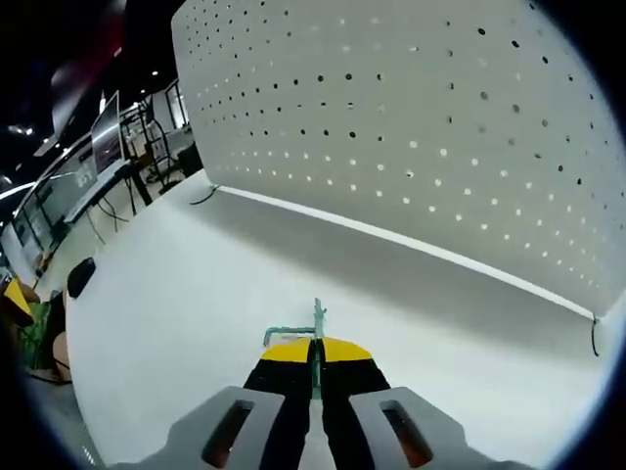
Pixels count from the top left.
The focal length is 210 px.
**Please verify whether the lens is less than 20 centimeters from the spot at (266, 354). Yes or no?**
Yes

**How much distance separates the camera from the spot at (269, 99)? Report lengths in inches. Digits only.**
6.7

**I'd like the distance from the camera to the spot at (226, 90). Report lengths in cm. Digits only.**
18.5

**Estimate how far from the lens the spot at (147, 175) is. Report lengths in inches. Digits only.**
121.8

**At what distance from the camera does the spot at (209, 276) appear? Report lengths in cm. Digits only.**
19.3

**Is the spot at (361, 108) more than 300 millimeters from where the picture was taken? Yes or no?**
No

